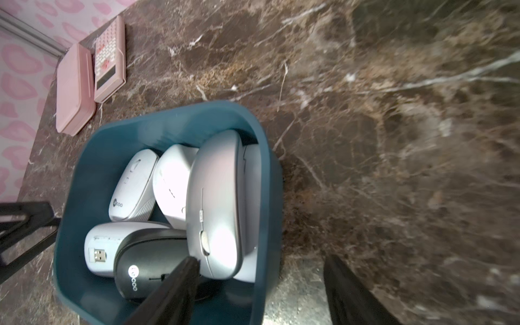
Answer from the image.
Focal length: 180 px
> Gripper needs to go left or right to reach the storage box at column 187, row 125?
Left
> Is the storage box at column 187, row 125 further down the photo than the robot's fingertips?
No
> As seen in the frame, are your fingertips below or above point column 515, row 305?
Above
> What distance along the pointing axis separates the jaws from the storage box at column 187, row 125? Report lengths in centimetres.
Around 10.4 centimetres
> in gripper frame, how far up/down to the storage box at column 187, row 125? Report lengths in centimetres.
Up by 4.1 centimetres
